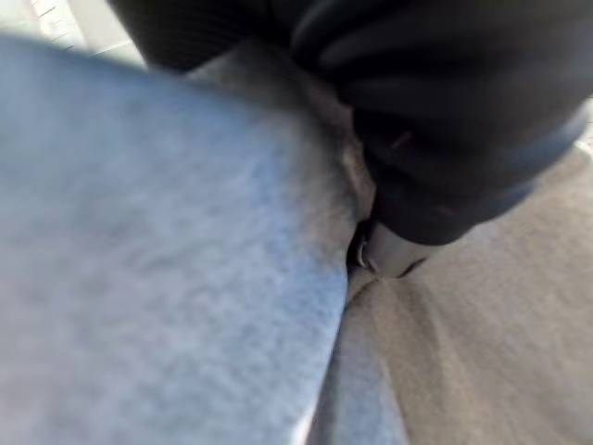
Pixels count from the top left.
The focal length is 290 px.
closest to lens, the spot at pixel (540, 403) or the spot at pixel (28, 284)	the spot at pixel (28, 284)
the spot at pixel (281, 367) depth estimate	6.5 centimetres
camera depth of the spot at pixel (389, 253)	8.4 centimetres
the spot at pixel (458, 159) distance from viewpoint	5.7 centimetres
